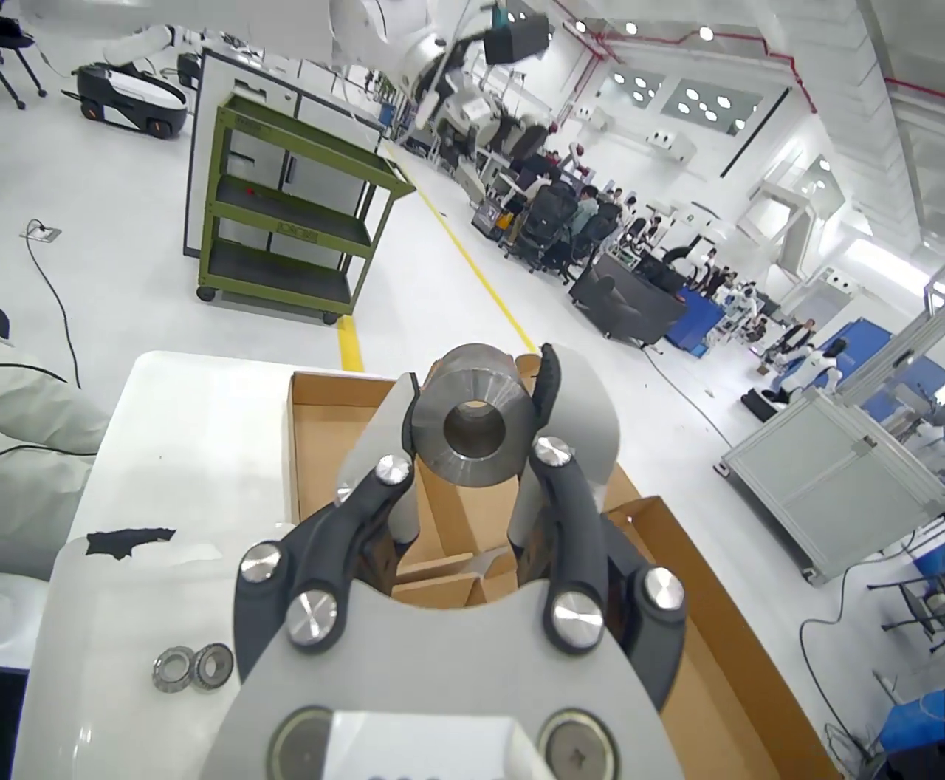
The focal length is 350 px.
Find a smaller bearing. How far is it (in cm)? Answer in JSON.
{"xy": [211, 667], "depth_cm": 30.5}
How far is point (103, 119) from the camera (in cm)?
213.8
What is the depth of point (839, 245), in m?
3.753
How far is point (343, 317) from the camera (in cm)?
170.4
